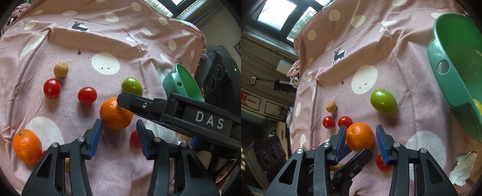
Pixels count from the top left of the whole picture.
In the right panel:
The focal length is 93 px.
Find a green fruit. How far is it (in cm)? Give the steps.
Pixel: (383, 101)
Opposite edges: (371, 93), (397, 109)
Apparent span = sqrt((397 - 371)^2 + (109 - 93)^2) = 31 px
Physical span ≈ 4.5 cm
Depth = focal length * physical span / apparent span = 93 * 4.5 / 31 = 13.5 cm
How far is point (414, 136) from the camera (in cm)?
10.4
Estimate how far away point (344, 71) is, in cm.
23.7
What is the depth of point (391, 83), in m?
0.16
